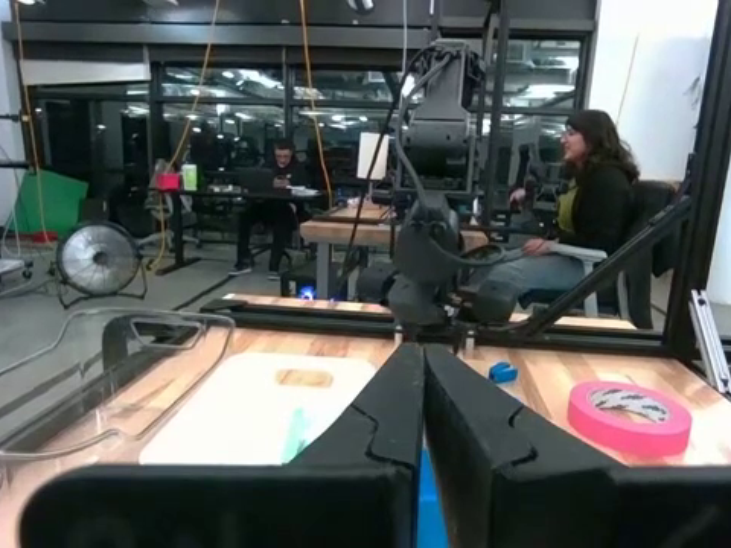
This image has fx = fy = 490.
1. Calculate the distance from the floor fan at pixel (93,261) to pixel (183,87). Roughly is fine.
about 193 cm
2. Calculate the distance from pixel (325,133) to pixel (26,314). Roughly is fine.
about 272 cm
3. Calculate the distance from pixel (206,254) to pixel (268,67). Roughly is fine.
about 188 cm
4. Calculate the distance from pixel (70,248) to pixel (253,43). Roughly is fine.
about 236 cm
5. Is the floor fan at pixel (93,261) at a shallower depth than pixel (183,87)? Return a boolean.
true
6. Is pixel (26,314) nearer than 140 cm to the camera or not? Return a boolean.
false
